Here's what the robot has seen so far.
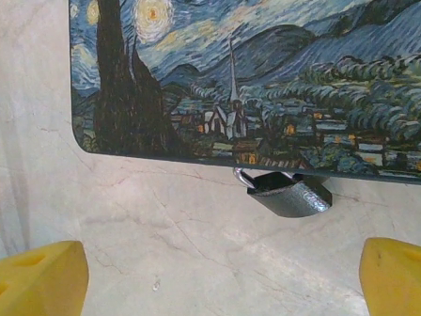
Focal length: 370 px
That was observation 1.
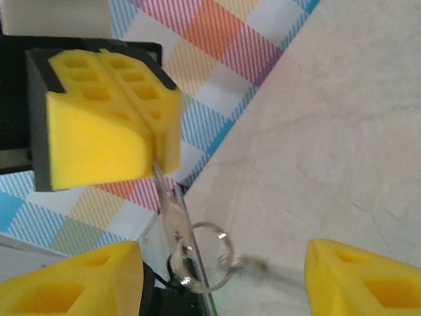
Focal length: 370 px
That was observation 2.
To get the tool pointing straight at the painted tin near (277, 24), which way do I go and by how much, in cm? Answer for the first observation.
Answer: You point straight at the painted tin near (277, 24) after moving 1.8 cm to the right and 4.8 cm up.
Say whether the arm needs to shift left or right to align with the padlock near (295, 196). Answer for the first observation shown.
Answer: The lateral correction needed for the padlock near (295, 196) is to the right.
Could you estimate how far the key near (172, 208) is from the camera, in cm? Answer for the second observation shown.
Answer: In camera coordinates, the key near (172, 208) has a depth of 11.7 cm.
